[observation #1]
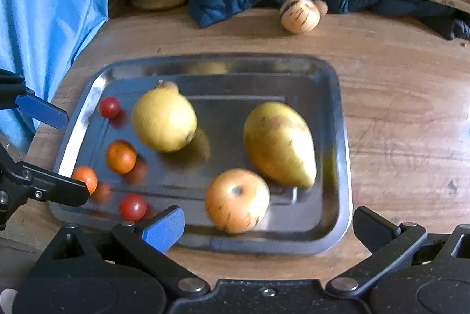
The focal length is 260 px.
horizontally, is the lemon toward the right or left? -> left
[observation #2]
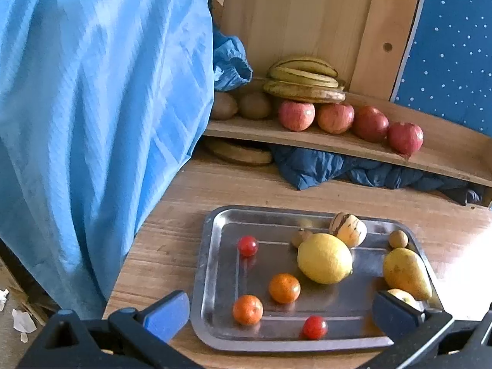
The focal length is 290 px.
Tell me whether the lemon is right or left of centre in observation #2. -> right
